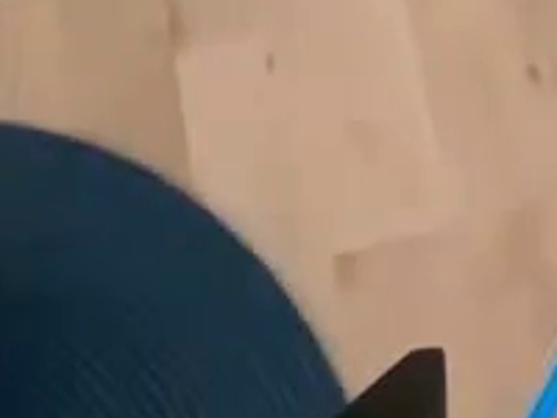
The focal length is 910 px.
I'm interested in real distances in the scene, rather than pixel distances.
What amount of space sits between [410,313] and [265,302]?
51 millimetres

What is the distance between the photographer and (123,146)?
0.360 metres

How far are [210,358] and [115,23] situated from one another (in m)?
0.145

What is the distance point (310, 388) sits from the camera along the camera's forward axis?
0.999 ft

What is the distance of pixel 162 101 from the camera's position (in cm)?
36.2

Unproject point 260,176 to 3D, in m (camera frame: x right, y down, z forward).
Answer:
(-0.005, -0.012, 0.340)

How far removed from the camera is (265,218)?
1.094ft

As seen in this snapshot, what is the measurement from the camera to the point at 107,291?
13.37 inches

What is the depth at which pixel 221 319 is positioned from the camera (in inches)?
12.69

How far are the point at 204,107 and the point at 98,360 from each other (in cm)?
10.1

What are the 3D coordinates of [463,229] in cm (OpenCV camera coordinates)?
(6.5, 0.7, 30.9)

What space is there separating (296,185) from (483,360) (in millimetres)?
94

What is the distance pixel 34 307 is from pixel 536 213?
0.184 m

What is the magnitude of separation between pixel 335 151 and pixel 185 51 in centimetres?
7.7

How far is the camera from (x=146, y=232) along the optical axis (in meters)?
0.342

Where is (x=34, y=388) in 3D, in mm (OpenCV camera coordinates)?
(-84, 64, 336)

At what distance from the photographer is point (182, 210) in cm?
34.0

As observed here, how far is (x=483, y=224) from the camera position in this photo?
308mm
